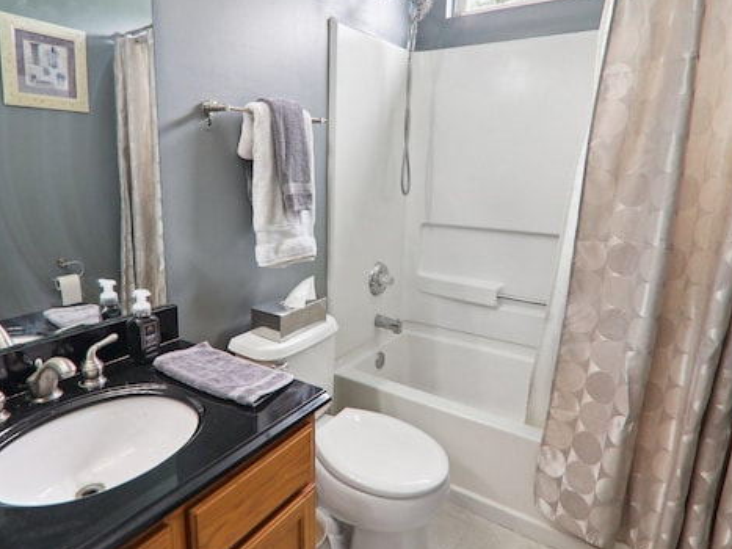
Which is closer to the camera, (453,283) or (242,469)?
(242,469)

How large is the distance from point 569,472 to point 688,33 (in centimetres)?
135

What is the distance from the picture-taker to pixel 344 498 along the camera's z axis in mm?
1497

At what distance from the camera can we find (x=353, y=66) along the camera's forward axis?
2.06 meters

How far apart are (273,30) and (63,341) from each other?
1.23 metres

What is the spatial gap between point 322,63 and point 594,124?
40.8 inches

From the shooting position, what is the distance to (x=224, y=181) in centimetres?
158

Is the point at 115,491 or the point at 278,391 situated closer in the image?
the point at 115,491

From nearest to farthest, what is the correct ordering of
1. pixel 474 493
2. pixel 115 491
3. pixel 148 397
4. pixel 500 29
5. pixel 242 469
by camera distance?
pixel 115 491
pixel 242 469
pixel 148 397
pixel 474 493
pixel 500 29

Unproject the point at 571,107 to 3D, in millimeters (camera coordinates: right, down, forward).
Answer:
(916, -756, 2232)

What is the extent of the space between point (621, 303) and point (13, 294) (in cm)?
164

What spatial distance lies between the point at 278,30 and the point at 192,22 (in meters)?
0.38

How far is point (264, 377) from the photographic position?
3.66ft

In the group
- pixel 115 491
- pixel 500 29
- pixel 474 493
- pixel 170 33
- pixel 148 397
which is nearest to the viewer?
pixel 115 491

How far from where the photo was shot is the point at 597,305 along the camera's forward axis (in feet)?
5.23

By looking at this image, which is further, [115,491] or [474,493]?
[474,493]

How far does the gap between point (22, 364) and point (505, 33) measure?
7.96ft

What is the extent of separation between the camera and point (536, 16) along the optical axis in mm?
2321

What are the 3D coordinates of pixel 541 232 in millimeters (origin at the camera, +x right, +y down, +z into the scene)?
(835, -205, 2402)

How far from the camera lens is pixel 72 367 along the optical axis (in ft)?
3.41

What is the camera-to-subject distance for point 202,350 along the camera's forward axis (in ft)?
4.09

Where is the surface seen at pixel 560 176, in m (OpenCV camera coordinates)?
(0.89, -0.46, 2.31)

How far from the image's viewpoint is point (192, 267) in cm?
152
